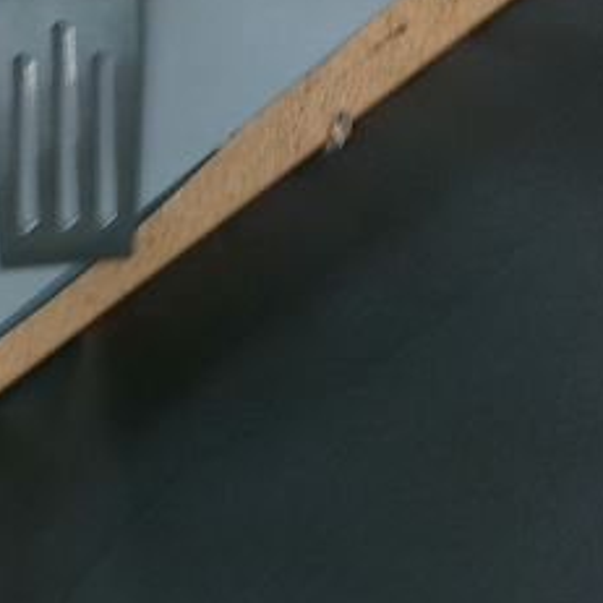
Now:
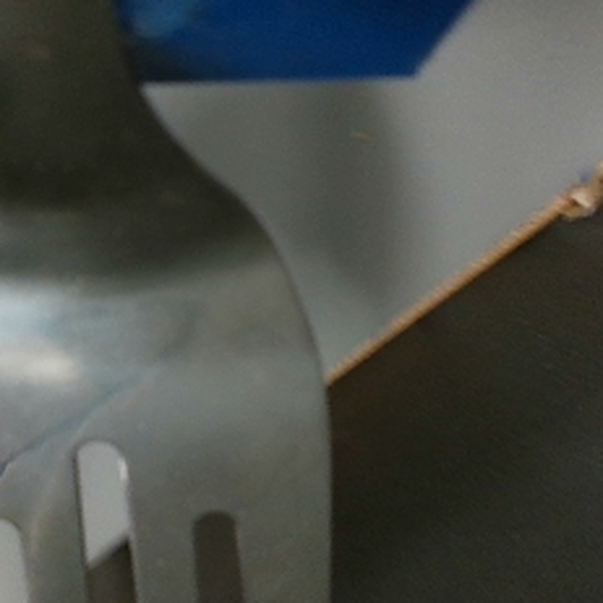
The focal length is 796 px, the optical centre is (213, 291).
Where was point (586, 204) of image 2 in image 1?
[339, 138]
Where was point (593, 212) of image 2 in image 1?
[342, 146]
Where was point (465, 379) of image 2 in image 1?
[253, 260]
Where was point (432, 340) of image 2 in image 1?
[229, 237]
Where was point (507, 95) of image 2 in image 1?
[285, 17]
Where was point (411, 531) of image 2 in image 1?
[214, 357]
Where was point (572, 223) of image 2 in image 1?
[329, 154]
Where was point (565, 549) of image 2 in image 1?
[313, 350]
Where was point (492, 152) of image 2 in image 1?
[277, 47]
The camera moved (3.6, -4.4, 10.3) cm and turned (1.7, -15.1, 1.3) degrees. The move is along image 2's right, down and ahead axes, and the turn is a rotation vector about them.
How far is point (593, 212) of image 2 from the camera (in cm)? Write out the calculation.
Same point in image 1: (342, 146)
Lens distortion: small
Corrected for the turn = (342, 146) rotated by (-1.7, 15.1, -1.3) degrees = (568, 154)
Disparity in y = 154 - 212 = -58 px
Pixels from centre = 154 - 291 = -137 px
Depth = (focal length * move down - pixels from centre * move ahead) / disparity = (796 * (-4.4) - (-137) * 10.3) / (-58) = (-3502.4 - (-1411.1)) / (-58) = -2091.3 / (-58) = 36.1 cm
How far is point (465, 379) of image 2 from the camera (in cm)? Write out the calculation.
Same point in image 1: (253, 260)
Lens distortion: small
Corrected for the turn = (253, 260) rotated by (-1.7, 15.1, -1.3) degrees = (471, 279)
Disparity in y = 279 - 379 = -100 px
Pixels from centre = 279 - 291 = -12 px
Depth = (focal length * move down - pixels from centre * move ahead) / disparity = (796 * (-4.4) - (-12) * 10.3) / (-100) = (-3502.4 - (-123.6)) / (-100) = -3378.8 / (-100) = 33.8 cm
